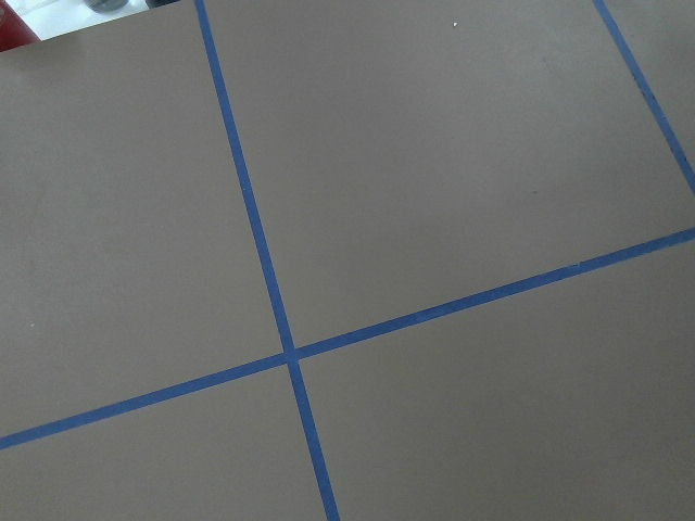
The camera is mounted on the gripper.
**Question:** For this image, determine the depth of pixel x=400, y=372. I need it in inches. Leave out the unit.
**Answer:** 17.2

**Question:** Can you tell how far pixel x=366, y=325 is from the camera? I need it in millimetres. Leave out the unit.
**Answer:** 448

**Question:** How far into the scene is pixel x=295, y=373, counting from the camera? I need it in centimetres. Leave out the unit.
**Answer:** 44.0

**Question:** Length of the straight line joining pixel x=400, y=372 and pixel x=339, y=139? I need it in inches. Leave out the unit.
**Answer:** 9.1

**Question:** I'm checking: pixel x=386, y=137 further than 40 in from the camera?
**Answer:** nope

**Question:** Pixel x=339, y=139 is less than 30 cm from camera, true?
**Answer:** nope

